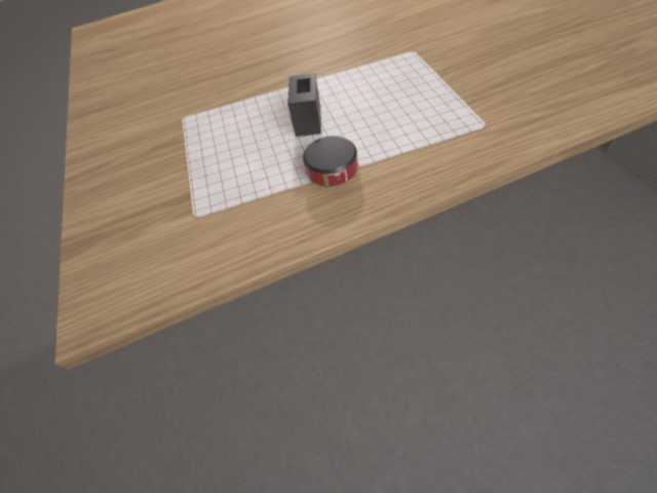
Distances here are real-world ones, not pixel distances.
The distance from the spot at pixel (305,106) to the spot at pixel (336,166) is 14 cm.
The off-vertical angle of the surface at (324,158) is 90 degrees.
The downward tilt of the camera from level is 55 degrees.
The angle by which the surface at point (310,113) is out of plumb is 0 degrees.
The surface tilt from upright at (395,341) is 90 degrees.
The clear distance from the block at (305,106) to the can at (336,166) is 5 cm.
